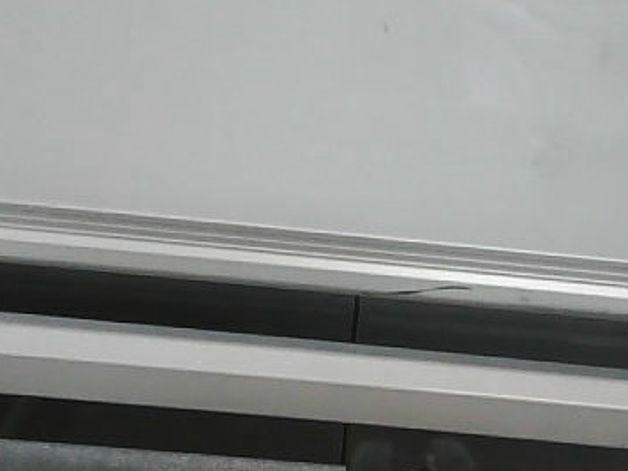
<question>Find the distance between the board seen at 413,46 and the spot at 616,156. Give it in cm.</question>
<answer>6.4 centimetres</answer>
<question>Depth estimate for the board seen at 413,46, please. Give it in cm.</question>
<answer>22.1 centimetres</answer>
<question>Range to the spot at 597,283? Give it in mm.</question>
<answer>257 millimetres</answer>
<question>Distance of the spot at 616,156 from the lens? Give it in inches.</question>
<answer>9.1 inches</answer>
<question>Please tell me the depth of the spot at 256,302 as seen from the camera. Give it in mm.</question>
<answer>279 millimetres</answer>
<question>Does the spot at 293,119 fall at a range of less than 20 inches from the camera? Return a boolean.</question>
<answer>true</answer>
